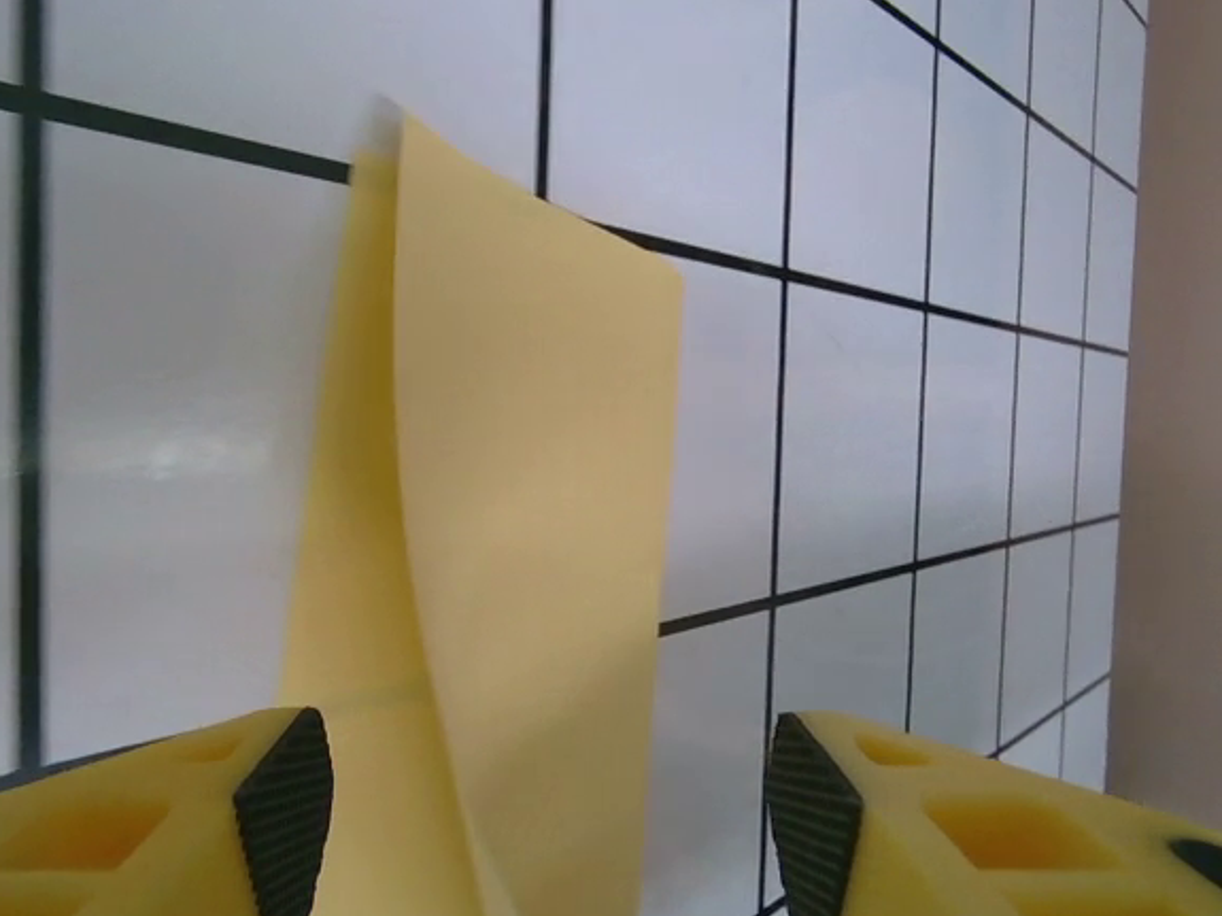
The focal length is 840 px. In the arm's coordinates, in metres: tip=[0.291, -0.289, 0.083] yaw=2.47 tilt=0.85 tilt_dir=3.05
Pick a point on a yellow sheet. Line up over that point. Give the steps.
Yellow sheet: at (479, 591)
Going straight down, the gripper lands at: (256, 626)
Offset right in the image ≈ 0.050 m
Offset up in the image ≈ 0.000 m
Image right, in the arm's axes = (cos(yaw), sin(yaw)) = (cos(2.47), sin(2.47)) = (-0.783, 0.622)
Image up, in the arm's axes = (-sin(yaw), cos(yaw)) = (-0.622, -0.783)
Move = offset right × image right + offset up × image up = 0.050 × (-0.783, 0.622) + 0.000 × (-0.622, -0.783) = (-0.039, 0.031) m
New position = tip + move = (0.291, -0.289) + (-0.039, 0.031) = (0.252, -0.258) m
Distance to move = √((-0.039)² + 0.031²) = 0.050 m
Lined up before moving (within 0.02 m)? 0.050 ≥ 0.02, so no
